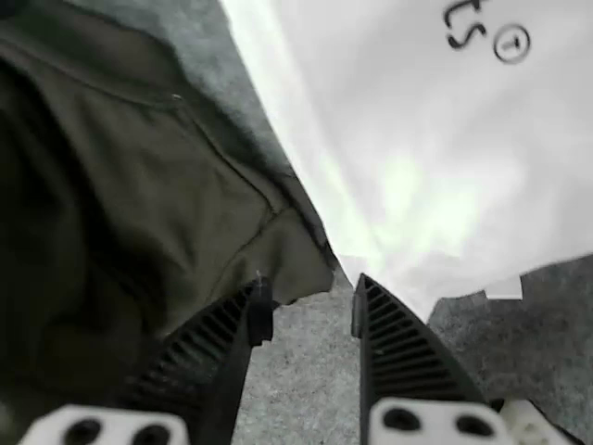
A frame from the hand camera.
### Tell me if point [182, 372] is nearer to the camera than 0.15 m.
yes

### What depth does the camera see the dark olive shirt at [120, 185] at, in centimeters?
16.2 cm

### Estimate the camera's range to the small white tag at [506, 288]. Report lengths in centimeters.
17.9 cm

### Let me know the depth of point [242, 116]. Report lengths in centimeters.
17.1 cm

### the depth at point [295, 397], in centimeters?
21.9 cm

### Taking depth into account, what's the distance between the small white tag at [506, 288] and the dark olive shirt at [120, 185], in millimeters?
163 mm

